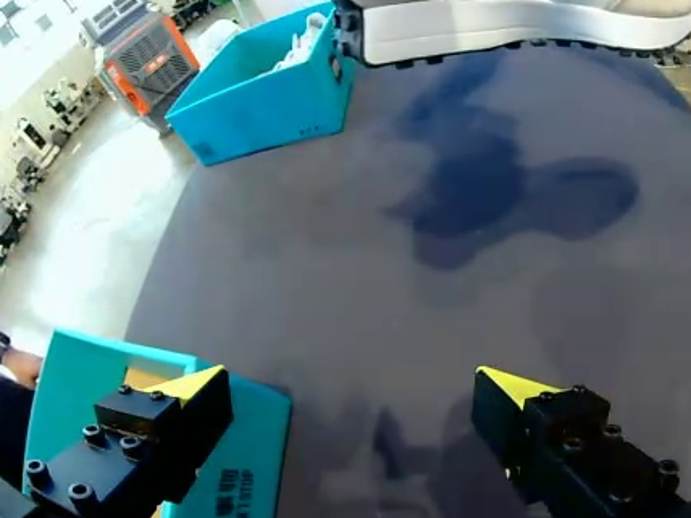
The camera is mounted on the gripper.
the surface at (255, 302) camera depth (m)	0.41
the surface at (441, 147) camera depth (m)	0.44
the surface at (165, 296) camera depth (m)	0.48
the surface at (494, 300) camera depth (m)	0.31
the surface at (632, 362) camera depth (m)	0.22
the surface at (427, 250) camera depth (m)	0.37
